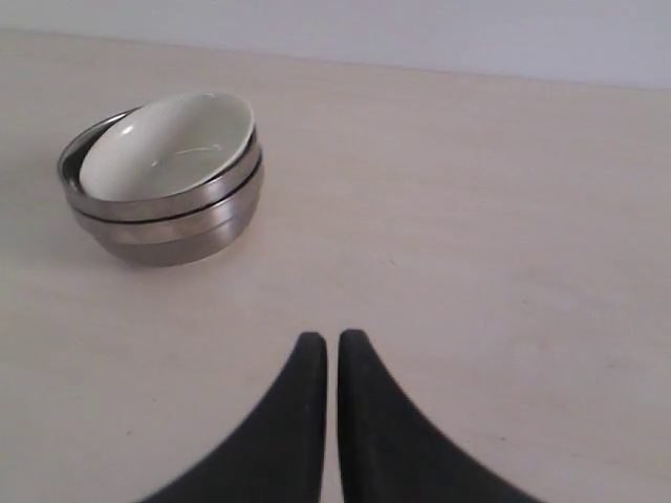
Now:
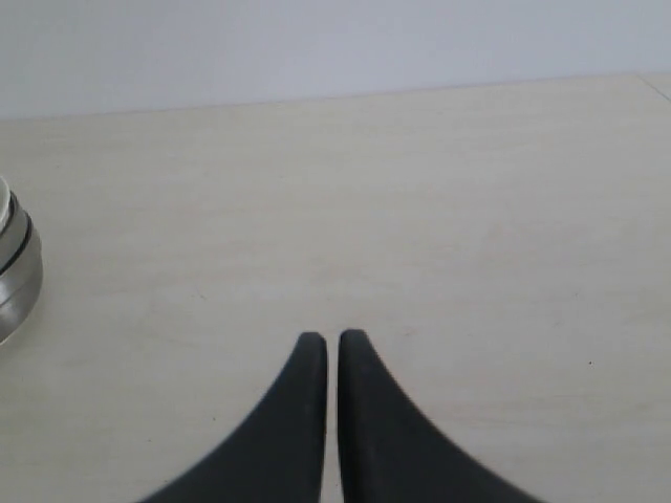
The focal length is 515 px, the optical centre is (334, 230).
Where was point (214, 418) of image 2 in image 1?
hidden
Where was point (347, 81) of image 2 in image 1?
[581, 71]
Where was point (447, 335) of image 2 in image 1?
[659, 382]
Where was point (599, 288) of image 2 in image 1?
out of view
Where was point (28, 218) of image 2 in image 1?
[261, 151]
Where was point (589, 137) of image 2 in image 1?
out of view
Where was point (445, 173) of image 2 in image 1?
out of view
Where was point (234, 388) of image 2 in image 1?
[412, 361]
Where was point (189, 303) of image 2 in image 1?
[379, 265]
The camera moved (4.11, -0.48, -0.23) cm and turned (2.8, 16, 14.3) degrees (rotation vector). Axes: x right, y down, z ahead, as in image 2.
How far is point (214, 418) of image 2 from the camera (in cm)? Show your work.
Same point in image 1: hidden, so can't triangulate
Depth ~ 30.1 cm
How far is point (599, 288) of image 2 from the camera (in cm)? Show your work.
Same point in image 1: out of view, so can't triangulate
Depth ~ 36.4 cm
